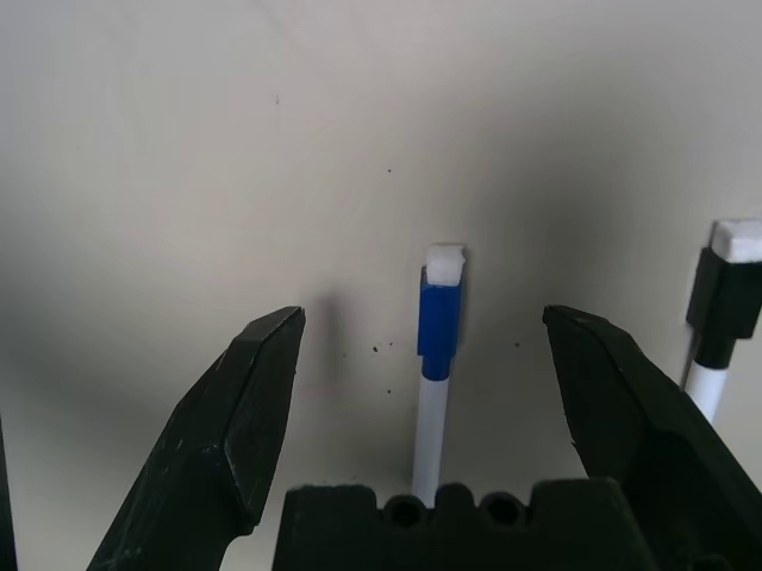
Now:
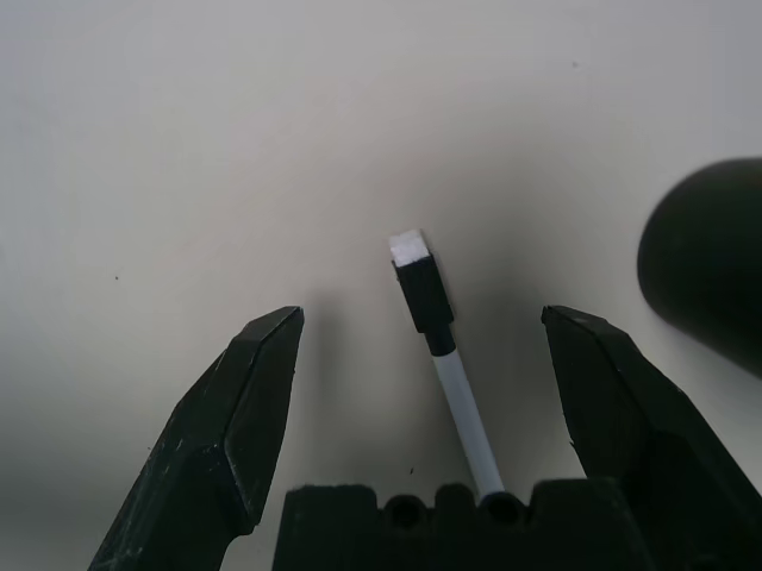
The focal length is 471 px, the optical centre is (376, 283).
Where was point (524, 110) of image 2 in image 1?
out of view
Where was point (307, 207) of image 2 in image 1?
[574, 125]
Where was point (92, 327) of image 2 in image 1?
[256, 186]
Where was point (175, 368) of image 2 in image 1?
[331, 264]
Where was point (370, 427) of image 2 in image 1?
[516, 403]
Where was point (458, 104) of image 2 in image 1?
out of view
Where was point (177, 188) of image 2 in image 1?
[422, 44]
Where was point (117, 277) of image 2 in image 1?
[305, 136]
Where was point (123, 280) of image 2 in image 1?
[311, 141]
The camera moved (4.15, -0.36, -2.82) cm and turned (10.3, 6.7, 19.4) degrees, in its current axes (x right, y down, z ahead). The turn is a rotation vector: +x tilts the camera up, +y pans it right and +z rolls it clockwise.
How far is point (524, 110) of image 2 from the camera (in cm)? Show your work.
Same point in image 1: out of view, so can't triangulate
Depth ≈ 14.1 cm
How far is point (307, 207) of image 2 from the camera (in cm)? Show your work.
Same point in image 1: (574, 125)
Lens distortion: small
Without the rotation = (574, 125) rotated by (-10.3, -6.7, -19.4) degrees = (461, 175)
Disparity in x = 461 − 307 = 154 px
Pixels from centre = 461 − 376 = 85 px
Depth = (focal length × move right − pixels from centre × move ahead) ÷ disparity = (471 × 4.15 − 85 × (-2.82)) ÷ 154 = (1954.65 − (-239.7)) ÷ 154 = 2194.35 ÷ 154 = 14.2 cm
